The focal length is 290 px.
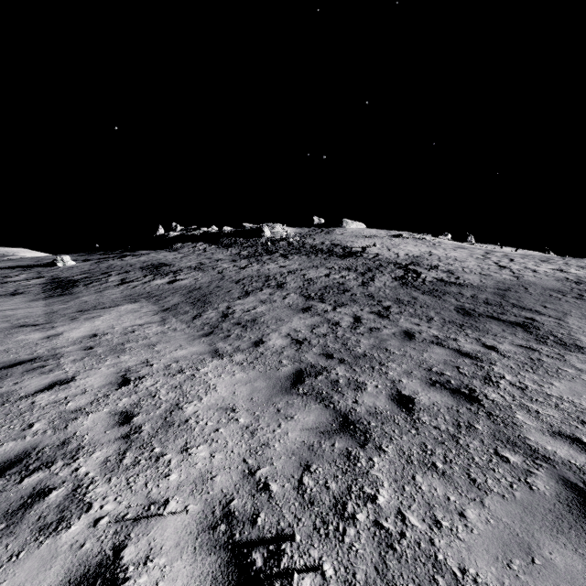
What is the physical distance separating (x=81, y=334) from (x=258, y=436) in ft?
23.9

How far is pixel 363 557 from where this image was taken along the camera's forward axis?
2.26m

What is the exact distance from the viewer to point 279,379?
5.55 metres

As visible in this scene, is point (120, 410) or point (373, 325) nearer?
point (120, 410)

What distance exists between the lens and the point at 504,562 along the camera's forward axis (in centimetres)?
221

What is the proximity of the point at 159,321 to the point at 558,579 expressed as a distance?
10515 millimetres

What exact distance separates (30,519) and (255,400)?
2780 mm

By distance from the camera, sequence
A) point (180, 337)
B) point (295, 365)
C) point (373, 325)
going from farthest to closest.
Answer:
point (373, 325)
point (180, 337)
point (295, 365)

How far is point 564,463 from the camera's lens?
321cm

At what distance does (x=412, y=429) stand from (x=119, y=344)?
7.11m

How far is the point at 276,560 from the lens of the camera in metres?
2.24

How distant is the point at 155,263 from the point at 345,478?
93.7 feet

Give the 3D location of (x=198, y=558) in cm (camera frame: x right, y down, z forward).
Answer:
(-72, 203, 223)

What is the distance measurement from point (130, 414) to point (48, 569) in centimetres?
216

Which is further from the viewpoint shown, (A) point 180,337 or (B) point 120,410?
(A) point 180,337

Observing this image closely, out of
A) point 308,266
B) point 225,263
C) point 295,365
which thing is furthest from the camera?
point 225,263

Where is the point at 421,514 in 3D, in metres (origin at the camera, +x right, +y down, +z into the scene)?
(1.15, 1.98, 2.63)

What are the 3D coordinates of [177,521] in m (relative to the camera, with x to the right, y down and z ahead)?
(-1.00, 1.98, 2.54)

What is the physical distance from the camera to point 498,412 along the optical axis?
4.24 metres

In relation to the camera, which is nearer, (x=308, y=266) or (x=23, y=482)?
(x=23, y=482)

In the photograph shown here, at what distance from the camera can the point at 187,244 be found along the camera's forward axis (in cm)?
4531

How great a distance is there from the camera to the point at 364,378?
18.0 feet

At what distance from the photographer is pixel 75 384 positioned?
16.6ft
